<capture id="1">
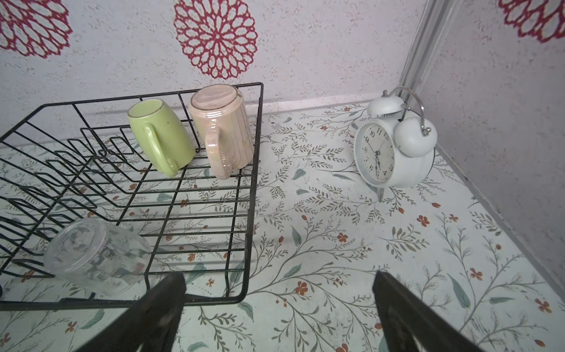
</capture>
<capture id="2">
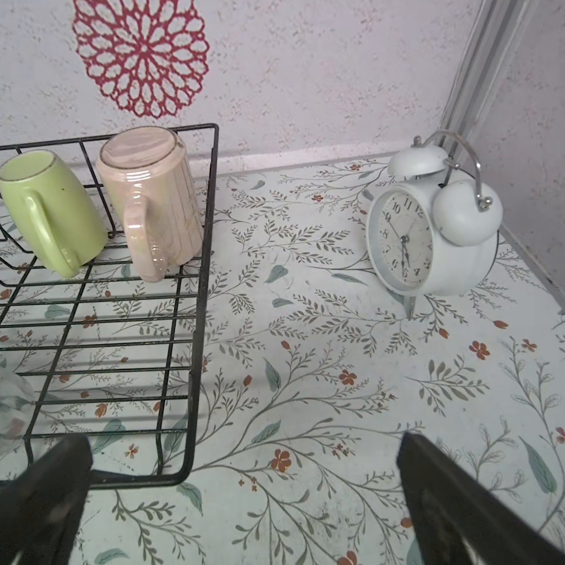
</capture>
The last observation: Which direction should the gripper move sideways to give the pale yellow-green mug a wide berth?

right

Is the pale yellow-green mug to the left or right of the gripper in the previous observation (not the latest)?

left

